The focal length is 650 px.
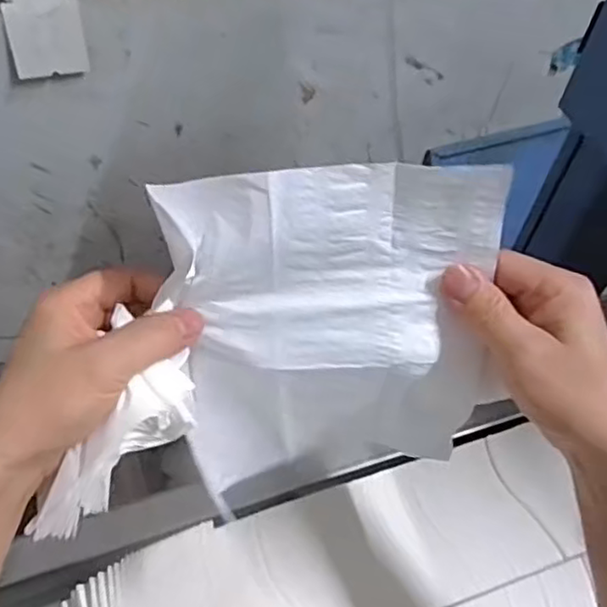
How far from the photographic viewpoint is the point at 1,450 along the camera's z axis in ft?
0.968

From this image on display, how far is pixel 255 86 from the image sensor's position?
110.2 centimetres

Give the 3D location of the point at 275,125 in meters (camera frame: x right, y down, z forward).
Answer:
(-0.051, -0.319, 1.165)

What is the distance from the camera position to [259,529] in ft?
1.680

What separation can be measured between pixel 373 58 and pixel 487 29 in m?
0.234

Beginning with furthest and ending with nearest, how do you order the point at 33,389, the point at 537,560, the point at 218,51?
the point at 218,51, the point at 537,560, the point at 33,389

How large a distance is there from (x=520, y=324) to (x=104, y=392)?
0.210 m

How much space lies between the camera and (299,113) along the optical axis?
3.805 ft

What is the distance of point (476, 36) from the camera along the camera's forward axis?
3.896 ft

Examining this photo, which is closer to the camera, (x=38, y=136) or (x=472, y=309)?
(x=472, y=309)

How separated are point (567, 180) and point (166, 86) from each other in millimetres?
648

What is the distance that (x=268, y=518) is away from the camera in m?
0.516

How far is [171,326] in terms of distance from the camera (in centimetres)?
33.6

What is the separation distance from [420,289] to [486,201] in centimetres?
5.8

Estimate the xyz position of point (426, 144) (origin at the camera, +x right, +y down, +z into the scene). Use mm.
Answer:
(253, -328, 1337)

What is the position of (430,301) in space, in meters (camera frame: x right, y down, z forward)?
(0.069, -0.001, 0.352)

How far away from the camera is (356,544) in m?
0.508

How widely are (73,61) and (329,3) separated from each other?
408mm

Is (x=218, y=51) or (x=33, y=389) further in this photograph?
(x=218, y=51)

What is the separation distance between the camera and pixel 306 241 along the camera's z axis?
0.332m

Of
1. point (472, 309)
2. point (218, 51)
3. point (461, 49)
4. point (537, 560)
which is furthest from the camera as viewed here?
point (461, 49)

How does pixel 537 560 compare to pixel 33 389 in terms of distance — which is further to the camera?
pixel 537 560

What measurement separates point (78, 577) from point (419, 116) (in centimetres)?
103.2
